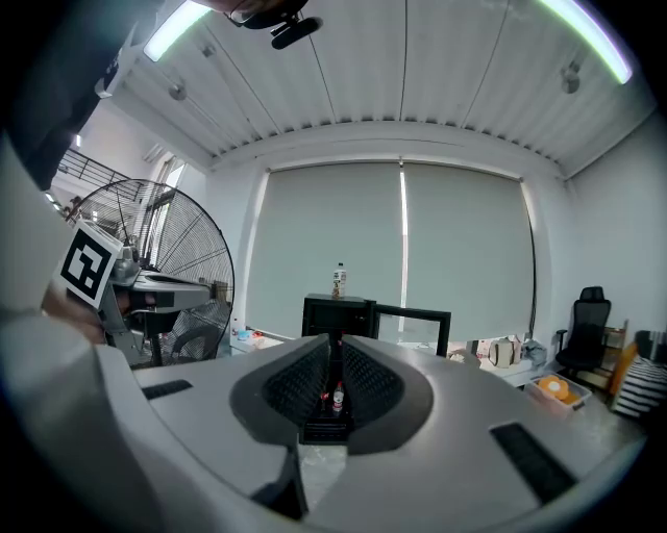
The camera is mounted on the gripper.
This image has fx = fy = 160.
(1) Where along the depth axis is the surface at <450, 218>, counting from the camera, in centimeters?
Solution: I'd estimate 149.4 centimeters.
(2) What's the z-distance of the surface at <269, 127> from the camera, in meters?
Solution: It's about 1.681 meters away.
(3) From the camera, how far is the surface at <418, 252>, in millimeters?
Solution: 1528 millimeters from the camera.
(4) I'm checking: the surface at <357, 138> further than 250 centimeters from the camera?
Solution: no
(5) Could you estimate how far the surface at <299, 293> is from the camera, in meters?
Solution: Around 1.722 meters.
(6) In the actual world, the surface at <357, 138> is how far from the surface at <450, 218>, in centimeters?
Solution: Estimated: 142.9 centimeters.
